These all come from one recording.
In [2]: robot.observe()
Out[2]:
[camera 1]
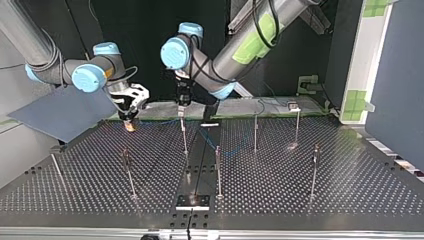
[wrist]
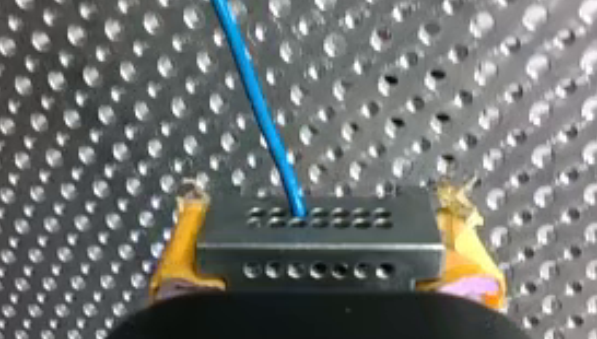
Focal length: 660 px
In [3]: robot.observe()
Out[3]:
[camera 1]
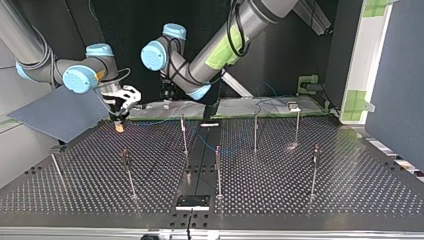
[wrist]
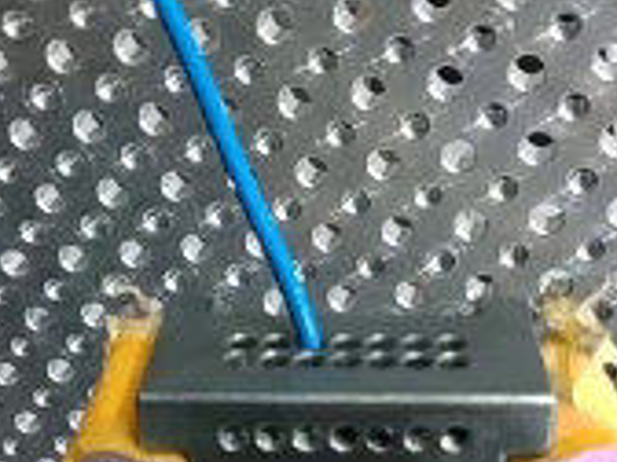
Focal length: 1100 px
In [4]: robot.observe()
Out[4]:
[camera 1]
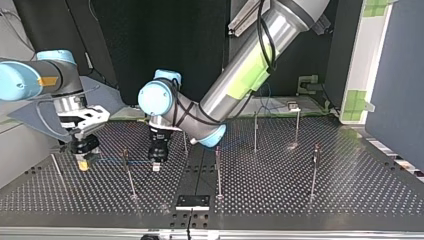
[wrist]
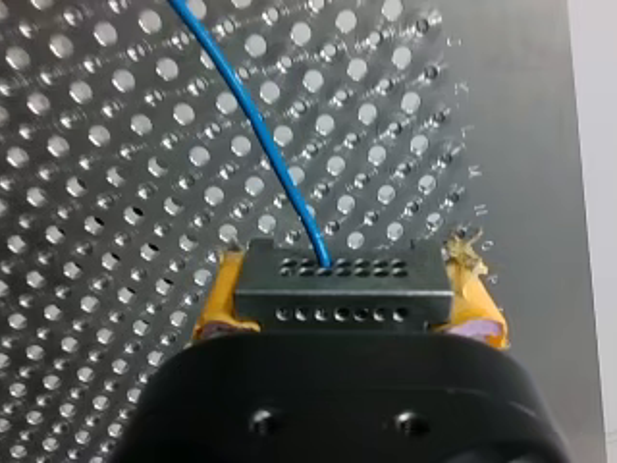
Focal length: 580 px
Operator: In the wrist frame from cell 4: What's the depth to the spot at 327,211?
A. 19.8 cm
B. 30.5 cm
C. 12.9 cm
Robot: B.
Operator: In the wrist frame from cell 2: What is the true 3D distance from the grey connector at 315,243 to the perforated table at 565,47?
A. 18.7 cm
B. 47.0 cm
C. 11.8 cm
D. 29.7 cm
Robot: A.
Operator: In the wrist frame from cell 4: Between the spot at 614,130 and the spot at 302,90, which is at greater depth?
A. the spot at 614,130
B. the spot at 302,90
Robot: A.
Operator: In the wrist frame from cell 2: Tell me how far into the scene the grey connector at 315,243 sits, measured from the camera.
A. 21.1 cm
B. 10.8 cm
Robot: B.
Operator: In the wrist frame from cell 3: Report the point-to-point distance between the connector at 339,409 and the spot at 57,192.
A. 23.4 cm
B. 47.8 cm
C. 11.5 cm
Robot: A.
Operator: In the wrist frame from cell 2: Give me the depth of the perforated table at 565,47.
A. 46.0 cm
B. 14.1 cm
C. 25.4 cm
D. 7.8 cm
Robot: C.
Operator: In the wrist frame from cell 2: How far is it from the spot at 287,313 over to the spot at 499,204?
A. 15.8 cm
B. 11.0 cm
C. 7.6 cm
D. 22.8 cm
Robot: D.
